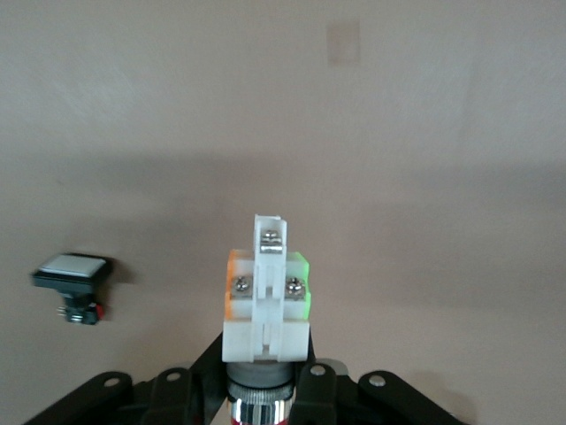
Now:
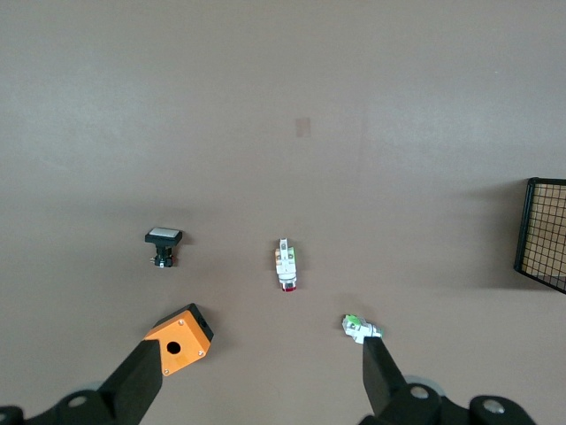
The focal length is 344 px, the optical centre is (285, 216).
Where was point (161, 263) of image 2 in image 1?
[76, 319]
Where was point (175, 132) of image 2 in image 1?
[79, 64]
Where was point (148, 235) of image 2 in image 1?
[40, 272]
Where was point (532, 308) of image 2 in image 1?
out of view
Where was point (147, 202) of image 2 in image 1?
[43, 206]
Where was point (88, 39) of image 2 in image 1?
out of view
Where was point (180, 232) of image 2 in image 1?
[109, 262]
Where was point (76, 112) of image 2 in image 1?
out of view
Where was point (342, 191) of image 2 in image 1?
[425, 180]
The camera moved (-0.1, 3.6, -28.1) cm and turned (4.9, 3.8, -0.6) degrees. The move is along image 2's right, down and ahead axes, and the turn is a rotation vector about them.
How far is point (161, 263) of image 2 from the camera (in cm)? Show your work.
Match in image 1: (76, 319)
Lens distortion: small
Corrected for the turn = (76, 319) rotated by (-4.9, -3.8, 0.6) degrees = (35, 355)
Disparity in x = 35 - 161 = -126 px
Pixels from centre = 35 - 285 = -250 px
Depth = (focal length × move right - pixels from centre × move ahead) / disparity = (344 × (-0.1) - (-250) × (-28.1)) / (-126) = (-34.4 - 7025) / (-126) = -7059.4 / (-126) = 56.0 cm
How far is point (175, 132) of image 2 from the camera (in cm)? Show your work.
Match in image 1: (79, 64)
Lens distortion: small
Corrected for the turn = (79, 64) rotated by (-4.9, -3.8, 0.6) degrees = (56, 90)
Disparity in x = 56 - 175 = -119 px
Pixels from centre = 56 - 285 = -229 px
Depth = (focal length × move right - pixels from centre × move ahead) / disparity = (344 × (-0.1) - (-229) × (-28.1)) / (-119) = (-34.4 - 6434.9) / (-119) = -6469.3 / (-119) = 54.4 cm
